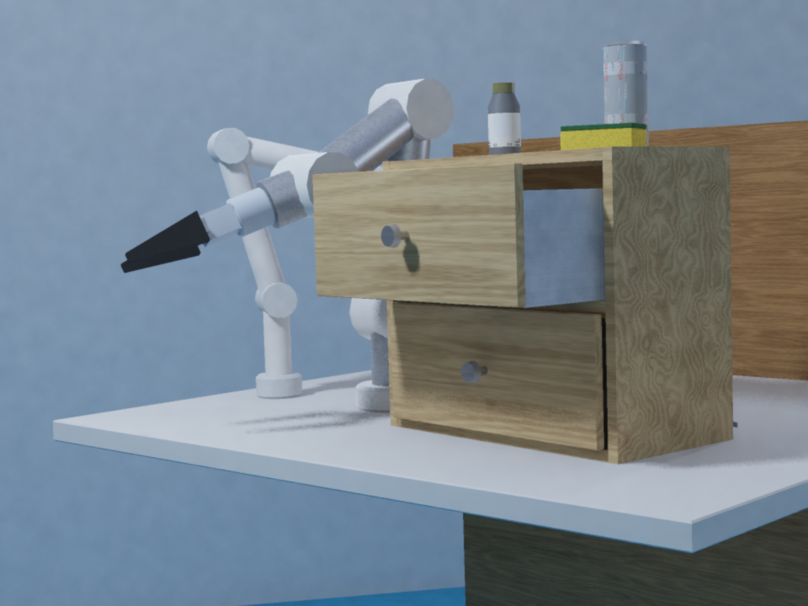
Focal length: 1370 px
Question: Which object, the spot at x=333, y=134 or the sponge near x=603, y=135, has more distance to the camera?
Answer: The spot at x=333, y=134

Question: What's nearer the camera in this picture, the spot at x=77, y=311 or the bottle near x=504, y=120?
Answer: The bottle near x=504, y=120

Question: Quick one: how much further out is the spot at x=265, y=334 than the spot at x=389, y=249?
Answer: 53 cm

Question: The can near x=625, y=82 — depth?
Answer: 167 cm

